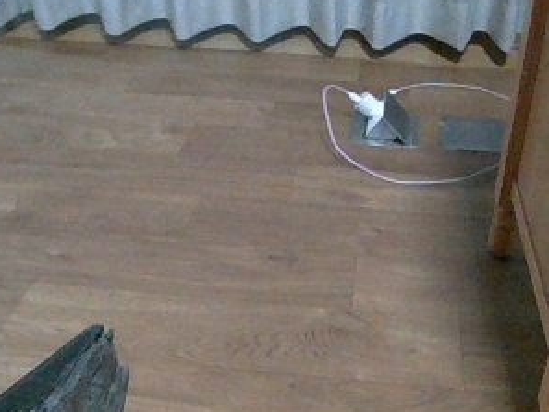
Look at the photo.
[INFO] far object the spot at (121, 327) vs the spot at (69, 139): The spot at (69, 139).
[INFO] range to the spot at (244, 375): 831 mm.
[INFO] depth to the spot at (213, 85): 1458 mm.
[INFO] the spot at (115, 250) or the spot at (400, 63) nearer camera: The spot at (115, 250).
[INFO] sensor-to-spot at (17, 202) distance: 1130 mm.
